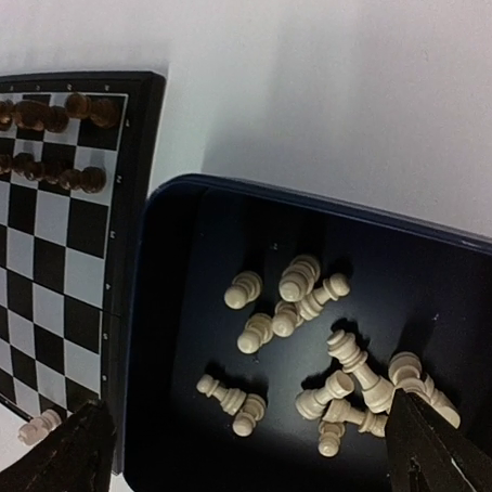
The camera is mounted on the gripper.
Query: my fingertips and the dark blue tray at <184, 297>, less than 20 centimeters apart? Return a boolean.
Result: true
